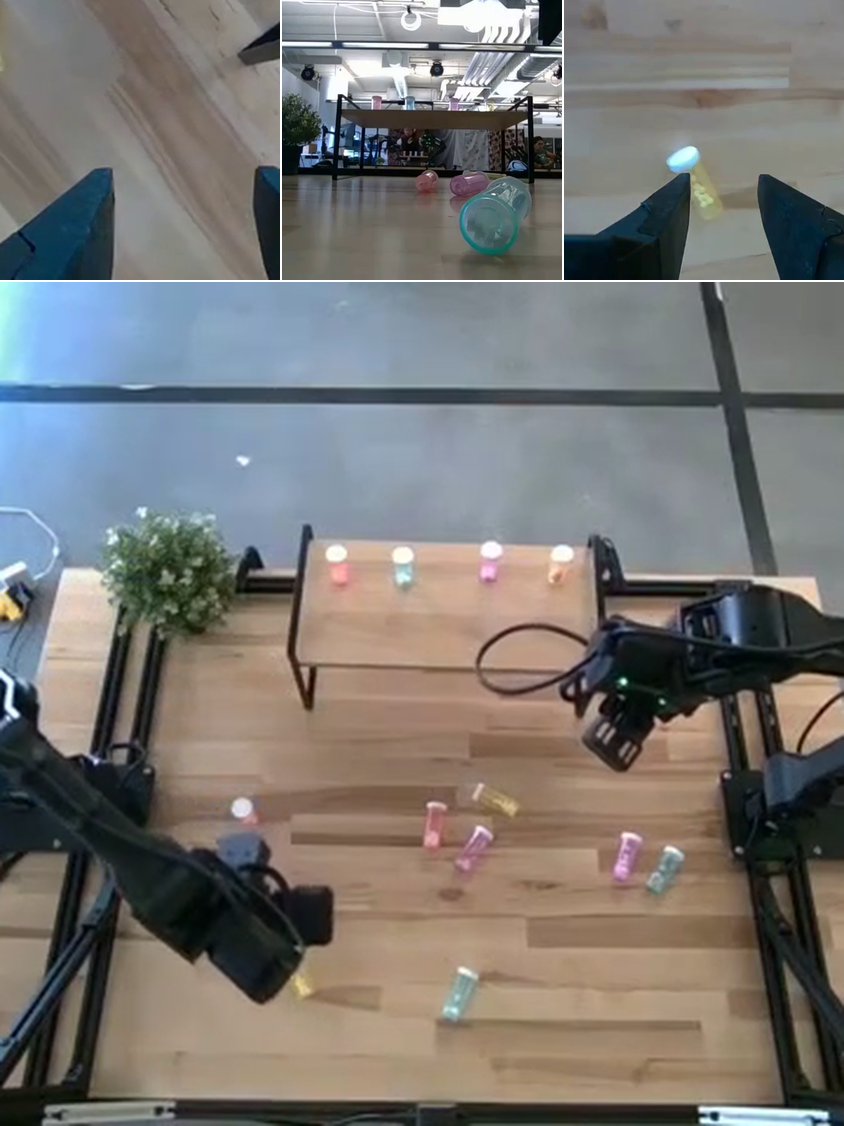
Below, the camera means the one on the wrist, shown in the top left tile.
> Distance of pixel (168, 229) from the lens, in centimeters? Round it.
37cm
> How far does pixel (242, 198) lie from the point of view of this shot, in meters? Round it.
0.37m
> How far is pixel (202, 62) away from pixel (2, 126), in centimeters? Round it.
15cm
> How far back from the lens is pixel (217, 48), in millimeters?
361mm
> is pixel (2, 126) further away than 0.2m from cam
yes
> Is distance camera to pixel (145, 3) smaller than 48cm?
yes
